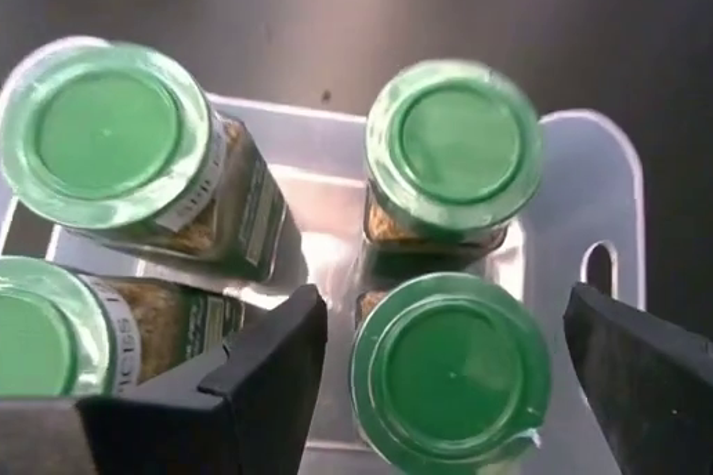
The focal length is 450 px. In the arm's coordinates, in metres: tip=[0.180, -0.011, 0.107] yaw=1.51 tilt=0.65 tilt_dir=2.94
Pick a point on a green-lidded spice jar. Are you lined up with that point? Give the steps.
Green-lidded spice jar: at (449, 358)
Going straight down, the gripper lands at: (444, 311)
Offset right in the picture: about -0.001 m
Offset up in the picture: about -0.011 m
Picture right, in the arm's axes = (cos(yaw), sin(yaw)) = (cos(1.51), sin(1.51)) = (0.061, 0.998)
Picture up, in the arm's axes = (-sin(yaw), cos(yaw)) = (-0.998, 0.061)
Move = offset right * picture right + offset up * picture up = -0.001 * (0.061, 0.998) + (-0.011) * (-0.998, 0.061) = (0.011, -0.002) m
New position = tip + move = (0.180, -0.011) + (0.011, -0.002) = (0.191, -0.013) m
Distance to move = sqrt(0.011^2 + (-0.002)^2) = 0.011 m
Lined up (within 0.02 m)? 0.011 < 0.02, so yes
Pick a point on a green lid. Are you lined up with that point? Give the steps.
Green lid: at (452, 131)
Going straight down, the gripper lands at: (444, 311)
Offset right in the picture: about 0.000 m
Offset up in the picture: about 0.039 m
Picture right, in the arm's axes = (cos(yaw), sin(yaw)) = (cos(1.51), sin(1.51)) = (0.061, 0.998)
Picture up, in the arm's axes = (-sin(yaw), cos(yaw)) = (-0.998, 0.061)
Move = offset right * picture right + offset up * picture up = 0.000 * (0.061, 0.998) + 0.039 * (-0.998, 0.061) = (-0.039, 0.002) m
New position = tip + move = (0.180, -0.011) + (-0.039, 0.002) = (0.141, -0.009) m
Distance to move = sqrt((-0.039)^2 + 0.002^2) = 0.039 m
Lined up (within 0.02 m)? 0.039 >= 0.02, so no
